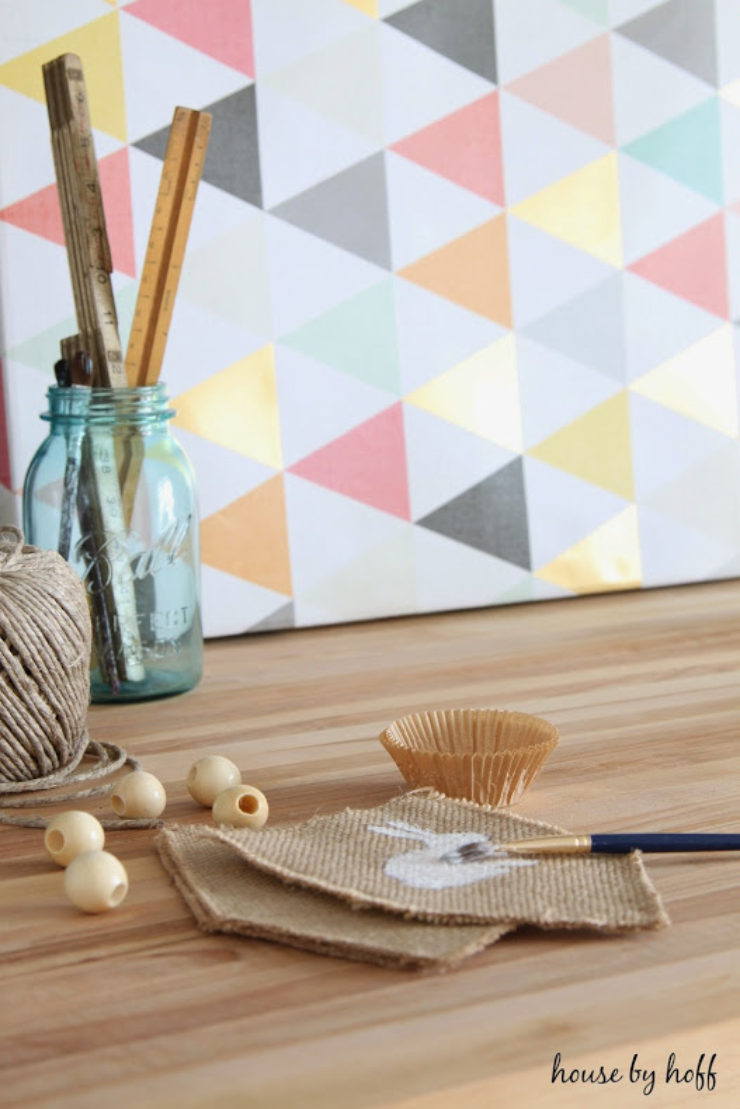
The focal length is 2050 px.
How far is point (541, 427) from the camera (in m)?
1.32
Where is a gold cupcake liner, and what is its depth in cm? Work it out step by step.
Position in the image: (471, 751)
Endpoints: (385, 748), (548, 754)
Size in the image = sqrt((548 - 385)**2 + (754 - 748)**2) = 163 px
Real size ~ 7.0 cm
Depth = focal length * real size / size in the image = 2050 * 7.0 / 163 = 88.0 cm
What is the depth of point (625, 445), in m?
1.35
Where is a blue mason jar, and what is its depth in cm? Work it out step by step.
Position in the image: (124, 534)
Endpoints: (90, 388), (157, 694)
Size in the image = sqrt((157 - 90)**2 + (694 - 388)**2) = 313 px
Real size ~ 16.4 cm
Depth = focal length * real size / size in the image = 2050 * 16.4 / 313 = 107.4 cm
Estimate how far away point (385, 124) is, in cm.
125.8
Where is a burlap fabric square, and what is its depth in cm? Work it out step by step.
Position in the image: (445, 887)
Endpoints: (209, 833), (660, 904)
Size in the image = sqrt((660 - 209)**2 + (904 - 833)**2) = 457 px
Real size ~ 17.4 cm
Depth = focal length * real size / size in the image = 2050 * 17.4 / 457 = 78.1 cm
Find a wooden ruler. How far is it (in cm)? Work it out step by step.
Position in the image: (166, 246)
Endpoints: (138, 383), (194, 111)
Size in the image = sqrt((194 - 138)**2 + (383 - 111)**2) = 278 px
Real size ~ 14.5 cm
Depth = focal length * real size / size in the image = 2050 * 14.5 / 278 = 106.9 cm
